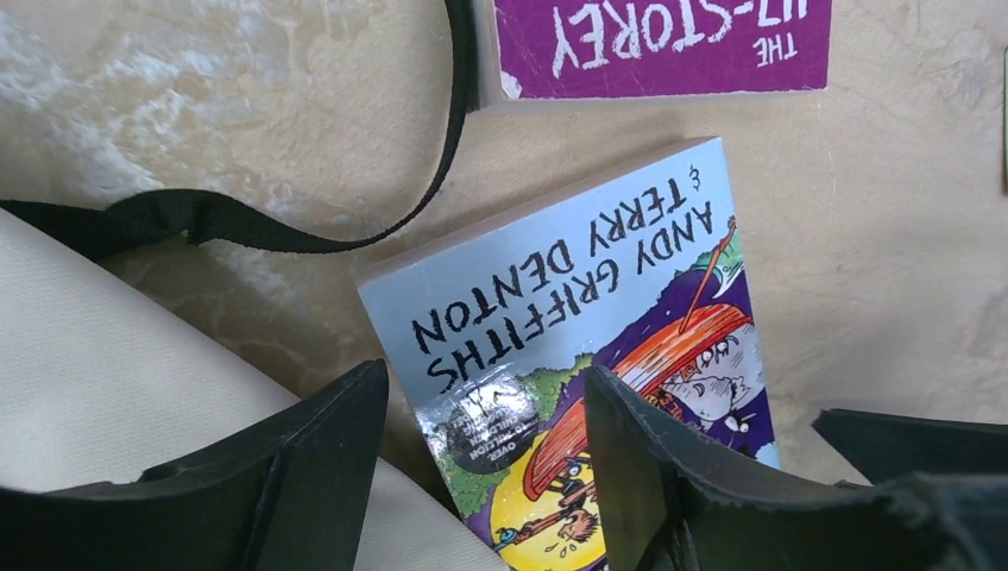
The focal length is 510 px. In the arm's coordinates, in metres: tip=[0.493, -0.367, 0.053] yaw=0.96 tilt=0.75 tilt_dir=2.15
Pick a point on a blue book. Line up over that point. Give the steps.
Blue book: pixel (596, 309)
Spot straight below the gripper: (475, 362)
Gap right in the image ≈ 0.041 m
Gap up in the image ≈ 0.014 m
Image right, in the arm's axes = (cos(yaw), sin(yaw)) = (cos(0.96), sin(0.96)) = (0.574, 0.819)
Image up, in the arm's axes = (-sin(yaw), cos(yaw)) = (-0.819, 0.574)
Move = gap right * image right + gap up * image up = 0.041 * (0.574, 0.819) + 0.014 * (-0.819, 0.574) = (0.012, 0.042) m
New position = tip + move = (0.493, -0.367) + (0.012, 0.042) = (0.505, -0.325) m
Distance to move = sqrt(0.012^2 + 0.042^2) = 0.044 m
Lined up to begin with (within 0.02 m)? 0.044 >= 0.02, so no
